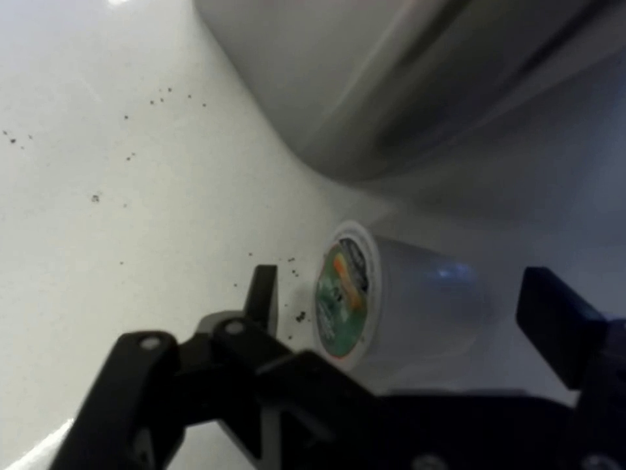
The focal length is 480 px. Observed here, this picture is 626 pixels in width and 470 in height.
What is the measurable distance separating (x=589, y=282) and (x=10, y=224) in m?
0.236

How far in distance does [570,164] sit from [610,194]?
0.97 inches

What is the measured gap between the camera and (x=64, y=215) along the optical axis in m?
0.168

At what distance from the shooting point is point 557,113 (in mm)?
221

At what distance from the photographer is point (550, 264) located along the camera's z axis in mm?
213

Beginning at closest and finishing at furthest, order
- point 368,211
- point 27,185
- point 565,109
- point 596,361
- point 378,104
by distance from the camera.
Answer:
point 596,361 → point 378,104 → point 27,185 → point 368,211 → point 565,109

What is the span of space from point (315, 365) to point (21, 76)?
0.495 ft

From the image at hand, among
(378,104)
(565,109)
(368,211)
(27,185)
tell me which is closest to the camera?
(378,104)

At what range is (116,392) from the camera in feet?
0.305

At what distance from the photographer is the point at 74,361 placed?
0.539ft

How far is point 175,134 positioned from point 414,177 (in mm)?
97

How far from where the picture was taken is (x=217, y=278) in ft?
0.584

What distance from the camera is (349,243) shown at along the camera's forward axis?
0.532 ft

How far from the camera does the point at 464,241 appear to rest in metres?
0.205

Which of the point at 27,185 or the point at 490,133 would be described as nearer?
the point at 27,185

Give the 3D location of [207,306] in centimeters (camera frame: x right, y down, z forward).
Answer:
(-3.9, 2.6, 17.6)

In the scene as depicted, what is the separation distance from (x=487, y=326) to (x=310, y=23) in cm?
14.6

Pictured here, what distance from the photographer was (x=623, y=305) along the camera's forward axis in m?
0.221

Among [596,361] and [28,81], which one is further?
[28,81]

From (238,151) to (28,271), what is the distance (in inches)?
3.34

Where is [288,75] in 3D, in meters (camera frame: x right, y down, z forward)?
(-0.007, -0.049, 0.146)

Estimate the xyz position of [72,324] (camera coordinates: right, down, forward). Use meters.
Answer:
(-0.083, 0.031, 0.165)

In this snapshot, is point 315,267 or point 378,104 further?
point 315,267
